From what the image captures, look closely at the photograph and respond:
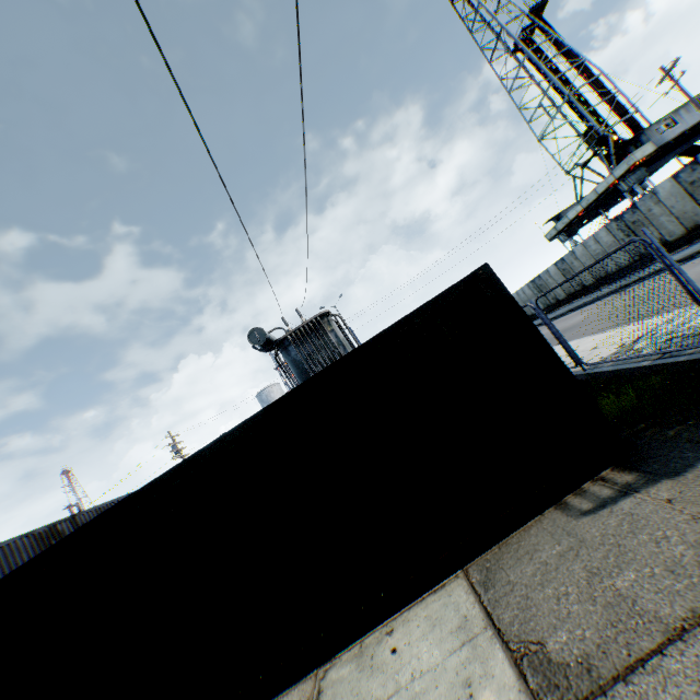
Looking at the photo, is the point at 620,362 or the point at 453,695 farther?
the point at 620,362

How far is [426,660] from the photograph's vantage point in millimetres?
3303

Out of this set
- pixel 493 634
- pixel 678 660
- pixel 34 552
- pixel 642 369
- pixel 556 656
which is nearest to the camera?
pixel 678 660

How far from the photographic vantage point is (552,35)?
33.4 m

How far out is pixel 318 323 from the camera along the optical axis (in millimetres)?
14719

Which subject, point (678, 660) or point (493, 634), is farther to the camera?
point (493, 634)

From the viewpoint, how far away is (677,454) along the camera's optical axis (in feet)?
12.5

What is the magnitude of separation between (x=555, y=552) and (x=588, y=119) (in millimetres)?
40881

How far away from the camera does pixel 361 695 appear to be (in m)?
3.39

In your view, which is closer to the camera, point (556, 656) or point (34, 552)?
point (556, 656)

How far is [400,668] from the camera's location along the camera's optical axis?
3.39 metres

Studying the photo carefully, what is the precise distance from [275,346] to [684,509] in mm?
13449

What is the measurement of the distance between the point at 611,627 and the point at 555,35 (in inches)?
1883

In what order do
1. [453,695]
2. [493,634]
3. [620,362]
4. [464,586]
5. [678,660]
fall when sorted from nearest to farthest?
[678,660]
[453,695]
[493,634]
[464,586]
[620,362]

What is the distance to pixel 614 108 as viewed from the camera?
1297 inches

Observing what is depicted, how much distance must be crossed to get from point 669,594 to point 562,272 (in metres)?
30.1

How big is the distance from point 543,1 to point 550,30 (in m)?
2.55

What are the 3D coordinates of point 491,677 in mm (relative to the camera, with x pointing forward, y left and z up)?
(2740, -1109, -2565)

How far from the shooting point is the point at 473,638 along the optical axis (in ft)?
10.5

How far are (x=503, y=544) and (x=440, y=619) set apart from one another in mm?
1164

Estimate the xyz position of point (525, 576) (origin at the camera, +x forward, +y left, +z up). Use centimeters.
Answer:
(351, -176, -228)

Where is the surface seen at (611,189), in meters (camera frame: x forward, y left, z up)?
(30.41, -22.76, 13.92)

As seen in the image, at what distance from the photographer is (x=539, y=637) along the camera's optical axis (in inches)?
111
